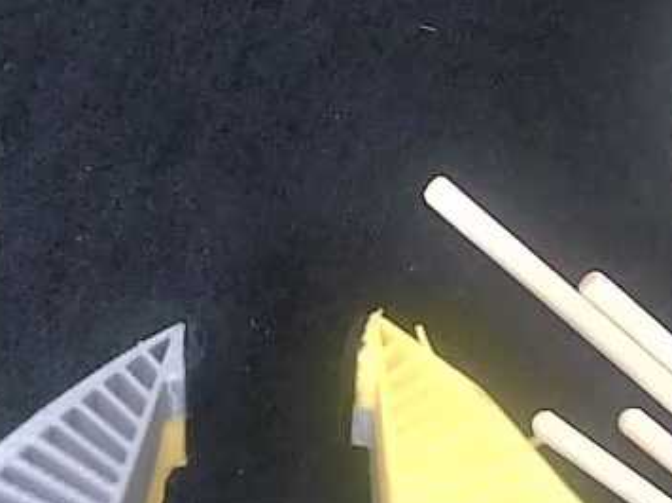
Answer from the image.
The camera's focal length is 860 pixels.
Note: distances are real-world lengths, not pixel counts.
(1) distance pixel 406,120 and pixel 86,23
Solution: 2.3 inches
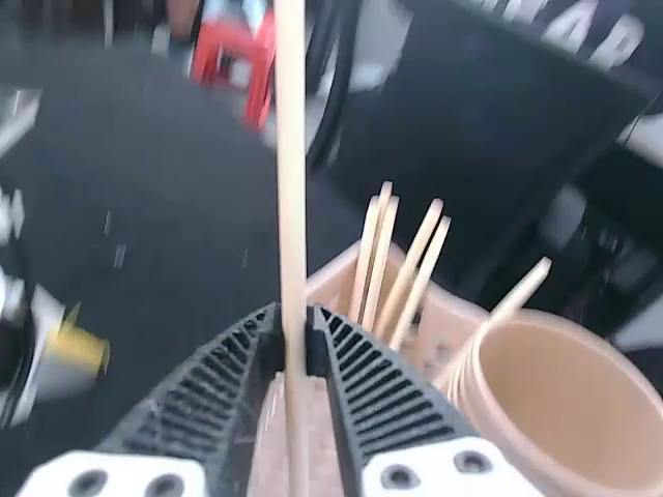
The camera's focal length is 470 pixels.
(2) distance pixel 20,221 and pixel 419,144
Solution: 19.1 inches
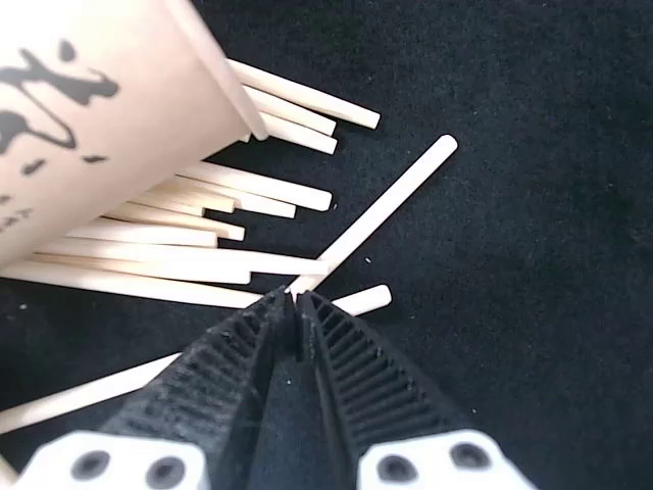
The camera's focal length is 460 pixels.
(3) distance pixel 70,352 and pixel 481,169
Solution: 5.3 inches
